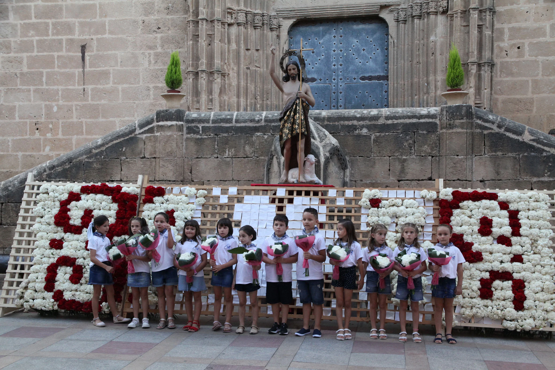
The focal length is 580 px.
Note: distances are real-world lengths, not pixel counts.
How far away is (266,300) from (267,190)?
1636 millimetres

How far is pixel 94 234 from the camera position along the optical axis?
21.8ft

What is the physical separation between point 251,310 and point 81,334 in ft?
5.92

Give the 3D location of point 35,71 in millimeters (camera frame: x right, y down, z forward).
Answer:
(-5903, -2759, 14203)

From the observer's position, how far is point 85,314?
7004mm

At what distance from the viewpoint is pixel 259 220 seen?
705 centimetres

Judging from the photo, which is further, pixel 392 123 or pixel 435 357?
pixel 392 123

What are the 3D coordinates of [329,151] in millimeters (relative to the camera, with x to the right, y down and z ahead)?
(811, -518, 9047)

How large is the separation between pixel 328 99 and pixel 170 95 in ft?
16.2

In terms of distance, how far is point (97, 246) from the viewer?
6535 millimetres

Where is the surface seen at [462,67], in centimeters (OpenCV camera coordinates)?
(384, -245, 1212)

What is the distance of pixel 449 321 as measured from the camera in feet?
19.4

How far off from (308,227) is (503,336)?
2349 millimetres

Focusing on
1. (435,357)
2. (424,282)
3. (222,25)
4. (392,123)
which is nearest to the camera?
(435,357)

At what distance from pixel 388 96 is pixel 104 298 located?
8.85 m

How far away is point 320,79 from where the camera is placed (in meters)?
13.9

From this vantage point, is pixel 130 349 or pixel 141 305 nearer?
pixel 130 349

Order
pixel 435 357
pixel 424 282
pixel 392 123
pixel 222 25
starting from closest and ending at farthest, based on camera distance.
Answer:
pixel 435 357 < pixel 424 282 < pixel 392 123 < pixel 222 25

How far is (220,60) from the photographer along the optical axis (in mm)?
13117

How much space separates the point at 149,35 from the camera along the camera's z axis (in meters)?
13.9

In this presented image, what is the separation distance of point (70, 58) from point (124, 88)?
1.56 m

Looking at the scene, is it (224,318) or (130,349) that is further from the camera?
(224,318)

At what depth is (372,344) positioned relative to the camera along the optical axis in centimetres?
567
